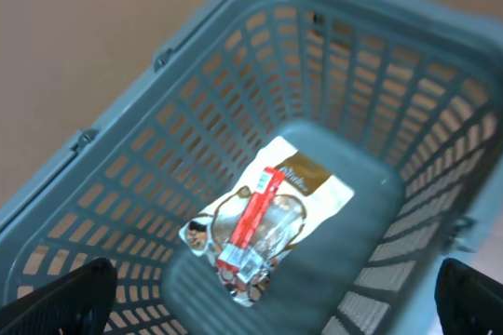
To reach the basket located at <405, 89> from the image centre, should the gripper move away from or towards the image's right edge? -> towards
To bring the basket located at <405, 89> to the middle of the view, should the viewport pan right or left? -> right
